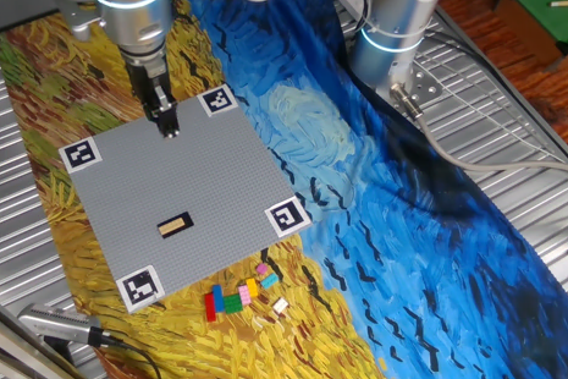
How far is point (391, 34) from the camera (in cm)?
104.9
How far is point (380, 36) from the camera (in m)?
1.064
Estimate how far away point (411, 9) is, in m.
0.987
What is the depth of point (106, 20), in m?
0.718
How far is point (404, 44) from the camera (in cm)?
107.0
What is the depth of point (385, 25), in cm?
103.6
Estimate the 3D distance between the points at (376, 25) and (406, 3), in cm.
8.3
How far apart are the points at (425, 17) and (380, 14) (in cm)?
8.2
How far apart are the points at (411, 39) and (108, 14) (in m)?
0.603
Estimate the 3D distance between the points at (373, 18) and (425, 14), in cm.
9.4
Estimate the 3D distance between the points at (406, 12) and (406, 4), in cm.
2.0
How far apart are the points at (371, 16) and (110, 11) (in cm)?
54.2
